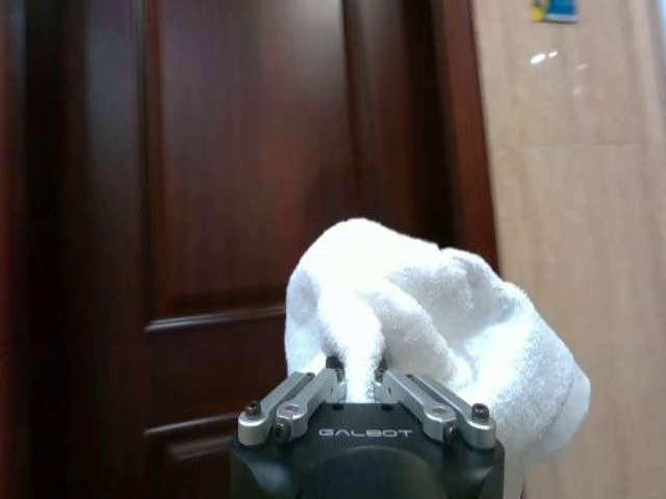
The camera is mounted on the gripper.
[request] In this picture, how far from the camera is the towel @ (432, 317)?
a. 21.0 cm
b. 35.2 cm
c. 59.0 cm
d. 12.5 cm
[reply] a
[request] From the camera, how far is point (501, 362)?
a. 9.7 cm
b. 20.7 cm
[reply] b
[request] Which one is less deep in the scene, the dark wooden door @ (239, 187) or point (456, 358)?
a. point (456, 358)
b. the dark wooden door @ (239, 187)
[reply] a
[request] So how far is the dark wooden door @ (239, 187) from the towel @ (432, 317)?
a. 22.6 cm
b. 81.6 cm
c. 53.2 cm
d. 34.7 cm
[reply] c
[request] Camera distance of point (313, 157)?
a. 532.2 cm
b. 270.1 cm
c. 137.1 cm
d. 69.6 cm
[reply] d
[request] Which is closer to where the photo was taken from, point (582, 403) or point (156, 56)?
a. point (156, 56)
b. point (582, 403)
[reply] b
[request] How far from the camera would you say point (154, 152) is?
a. 29.6 cm
b. 63.9 cm
[reply] b
